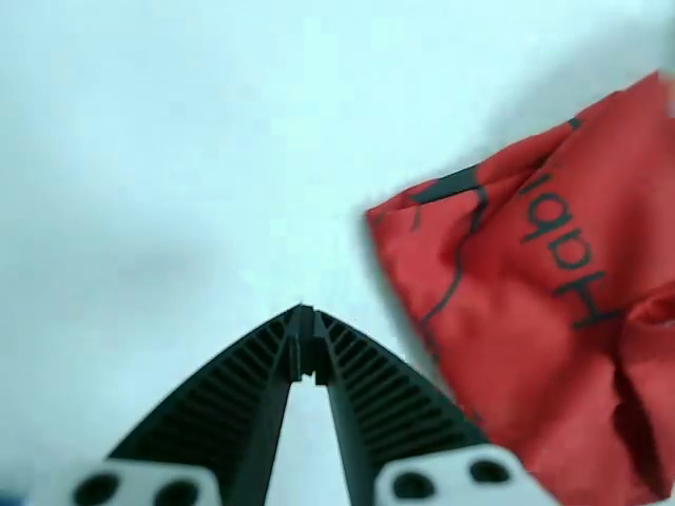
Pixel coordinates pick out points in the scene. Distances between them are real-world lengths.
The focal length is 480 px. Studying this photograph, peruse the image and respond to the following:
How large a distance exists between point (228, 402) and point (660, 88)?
0.172 meters

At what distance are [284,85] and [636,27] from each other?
0.427 ft

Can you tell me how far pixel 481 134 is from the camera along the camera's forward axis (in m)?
0.182

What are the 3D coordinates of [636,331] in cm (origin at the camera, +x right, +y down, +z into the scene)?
(10.3, 2.7, 16.5)

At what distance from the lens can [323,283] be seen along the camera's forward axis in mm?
198

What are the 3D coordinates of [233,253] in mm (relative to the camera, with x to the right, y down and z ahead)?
(-43, 0, 198)

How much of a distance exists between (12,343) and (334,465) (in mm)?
153

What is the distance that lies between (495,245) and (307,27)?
0.355ft

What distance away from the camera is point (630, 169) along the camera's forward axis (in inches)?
6.49

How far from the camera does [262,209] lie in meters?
0.193

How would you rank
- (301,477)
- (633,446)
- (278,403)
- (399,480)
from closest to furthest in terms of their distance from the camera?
(399,480) < (278,403) < (633,446) < (301,477)

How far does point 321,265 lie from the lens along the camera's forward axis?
7.74 inches

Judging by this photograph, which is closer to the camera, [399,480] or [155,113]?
[399,480]

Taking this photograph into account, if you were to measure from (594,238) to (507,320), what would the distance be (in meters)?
0.043

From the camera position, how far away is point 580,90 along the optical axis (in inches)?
6.98

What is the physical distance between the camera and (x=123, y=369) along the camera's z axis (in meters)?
0.211

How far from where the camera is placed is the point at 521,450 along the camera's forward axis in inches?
7.22

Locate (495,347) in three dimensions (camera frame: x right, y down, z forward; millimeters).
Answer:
(62, 37, 187)

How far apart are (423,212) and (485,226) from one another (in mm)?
25

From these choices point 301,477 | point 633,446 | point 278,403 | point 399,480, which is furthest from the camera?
point 301,477

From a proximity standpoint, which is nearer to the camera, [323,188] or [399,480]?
[399,480]

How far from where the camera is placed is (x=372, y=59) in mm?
179
